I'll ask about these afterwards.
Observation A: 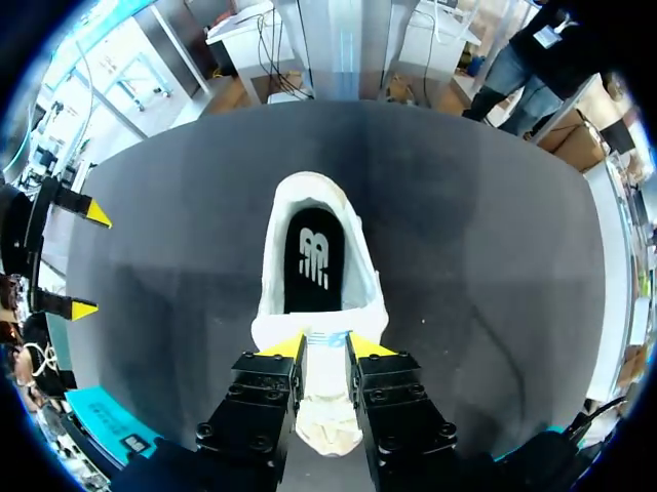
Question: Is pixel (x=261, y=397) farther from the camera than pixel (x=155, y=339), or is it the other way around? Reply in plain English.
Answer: Checking pixel (x=261, y=397) against pixel (x=155, y=339), the farther from the camera turns out to be pixel (x=155, y=339).

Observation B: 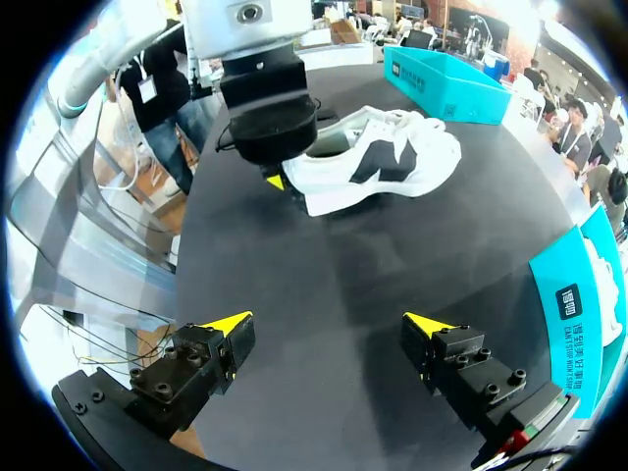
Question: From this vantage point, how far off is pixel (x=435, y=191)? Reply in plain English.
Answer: The estimated depth of pixel (x=435, y=191) from the camera is 33.0 centimetres.

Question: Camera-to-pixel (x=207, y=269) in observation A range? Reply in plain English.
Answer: The distance from the camera to pixel (x=207, y=269) in observation A comes out to 26.4 centimetres.

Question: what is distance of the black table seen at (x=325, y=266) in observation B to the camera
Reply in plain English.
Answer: Along the camera's viewing axis, the black table seen at (x=325, y=266) in observation B is 29.3 centimetres out.

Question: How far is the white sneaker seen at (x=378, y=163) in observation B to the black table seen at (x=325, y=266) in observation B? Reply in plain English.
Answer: The distance of the white sneaker seen at (x=378, y=163) in observation B from the black table seen at (x=325, y=266) in observation B is about 15.8 centimetres.

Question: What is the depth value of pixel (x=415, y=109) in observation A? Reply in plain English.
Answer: The z-distance from the camera to pixel (x=415, y=109) in observation A is 29.3 centimetres.

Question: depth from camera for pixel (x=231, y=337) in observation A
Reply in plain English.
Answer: Along the camera's viewing axis, pixel (x=231, y=337) in observation A is 24.4 centimetres out.

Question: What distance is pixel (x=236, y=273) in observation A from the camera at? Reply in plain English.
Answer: The depth of pixel (x=236, y=273) in observation A is 26.0 centimetres.

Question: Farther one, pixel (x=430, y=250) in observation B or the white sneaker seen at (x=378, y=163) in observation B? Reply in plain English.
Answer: Measured from the camera, the farther of pixel (x=430, y=250) in observation B and the white sneaker seen at (x=378, y=163) in observation B is pixel (x=430, y=250) in observation B.

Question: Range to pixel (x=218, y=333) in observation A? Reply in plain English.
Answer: Pixel (x=218, y=333) in observation A is at a depth of 24.6 centimetres.

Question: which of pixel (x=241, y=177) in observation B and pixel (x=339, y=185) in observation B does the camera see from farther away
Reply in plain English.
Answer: Between pixel (x=339, y=185) in observation B and pixel (x=241, y=177) in observation B, the one that lies farther from the camera is pixel (x=241, y=177) in observation B.

